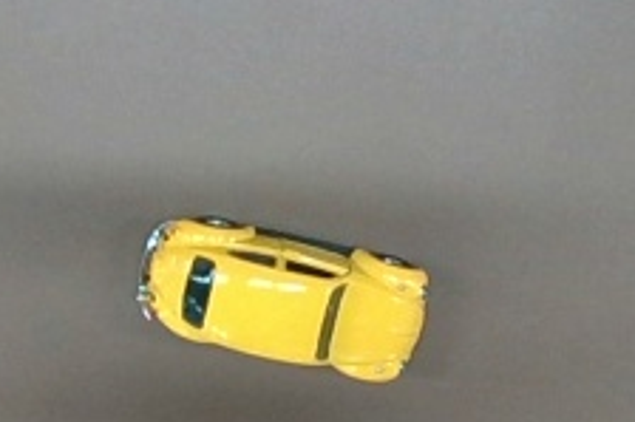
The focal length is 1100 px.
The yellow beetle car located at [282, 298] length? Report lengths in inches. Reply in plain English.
The maximum extent of the yellow beetle car located at [282, 298] is roughly 4.2in.

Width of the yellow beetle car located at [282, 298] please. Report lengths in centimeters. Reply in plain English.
A gripper closing on the yellow beetle car located at [282, 298] needs an opening of about 4.5cm.

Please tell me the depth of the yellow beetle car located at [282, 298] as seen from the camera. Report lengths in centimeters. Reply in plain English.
The yellow beetle car located at [282, 298] has a depth from the camera of 39.7cm.

